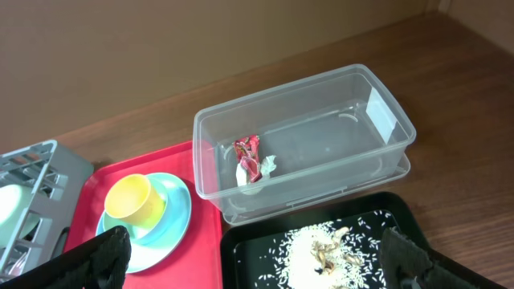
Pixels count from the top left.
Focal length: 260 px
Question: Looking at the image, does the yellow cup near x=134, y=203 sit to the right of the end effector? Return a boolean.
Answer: False

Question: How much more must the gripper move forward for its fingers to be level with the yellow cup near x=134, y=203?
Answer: About 26.1 centimeters, forward only.

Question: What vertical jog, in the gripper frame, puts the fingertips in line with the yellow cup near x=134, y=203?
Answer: It's 18.6 centimeters down in the gripper's frame.

